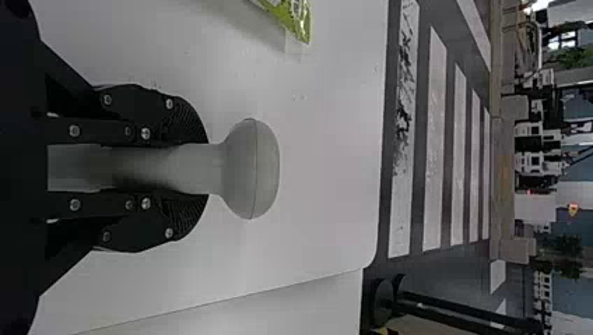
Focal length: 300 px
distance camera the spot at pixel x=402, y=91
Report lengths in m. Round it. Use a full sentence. Relative to the camera, the spot at pixel x=402, y=91 sits at a depth of 2.5 m.
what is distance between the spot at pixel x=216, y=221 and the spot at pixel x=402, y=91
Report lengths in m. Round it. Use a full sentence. The spot at pixel x=216, y=221 and the spot at pixel x=402, y=91 are 2.5 m apart.
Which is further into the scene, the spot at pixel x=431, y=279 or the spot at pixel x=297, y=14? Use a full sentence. Between the spot at pixel x=431, y=279 and the spot at pixel x=297, y=14, the greater distance from the camera belongs to the spot at pixel x=431, y=279.
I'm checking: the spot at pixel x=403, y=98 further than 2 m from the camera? Yes
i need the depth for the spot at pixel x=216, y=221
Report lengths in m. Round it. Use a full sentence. The z-distance from the camera to the spot at pixel x=216, y=221 is 0.3 m.
